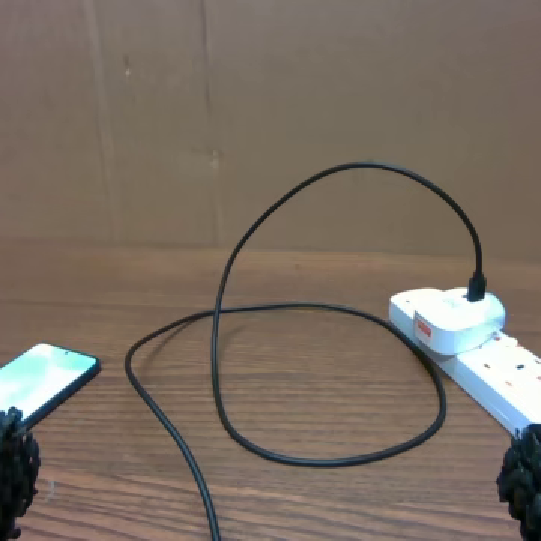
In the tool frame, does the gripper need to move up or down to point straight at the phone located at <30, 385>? down
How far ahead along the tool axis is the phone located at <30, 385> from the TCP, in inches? 9.4
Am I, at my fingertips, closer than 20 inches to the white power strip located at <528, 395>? Yes
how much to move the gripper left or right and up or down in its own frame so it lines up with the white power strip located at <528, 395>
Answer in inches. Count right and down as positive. [6.8, 6.0]
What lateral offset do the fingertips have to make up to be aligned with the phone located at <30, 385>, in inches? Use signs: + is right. -7.9
